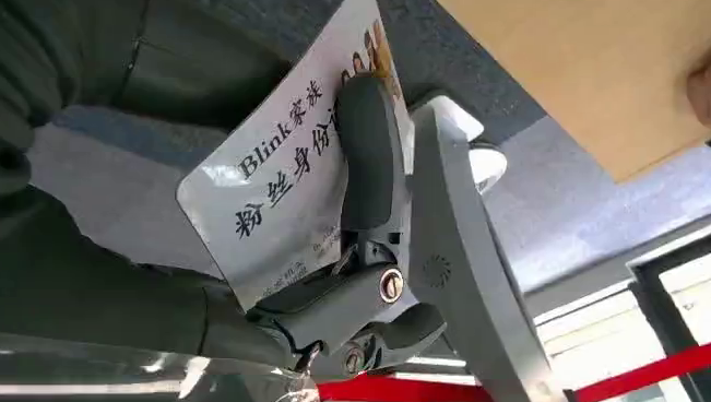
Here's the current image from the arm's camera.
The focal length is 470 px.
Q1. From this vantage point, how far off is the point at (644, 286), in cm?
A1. 304.6 cm

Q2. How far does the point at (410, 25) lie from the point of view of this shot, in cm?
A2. 117.4 cm

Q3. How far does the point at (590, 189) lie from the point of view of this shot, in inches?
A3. 84.5 in

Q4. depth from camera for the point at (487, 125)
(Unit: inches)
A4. 62.1 in

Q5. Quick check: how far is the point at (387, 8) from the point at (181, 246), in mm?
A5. 1196 mm

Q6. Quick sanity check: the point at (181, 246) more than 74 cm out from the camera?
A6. yes

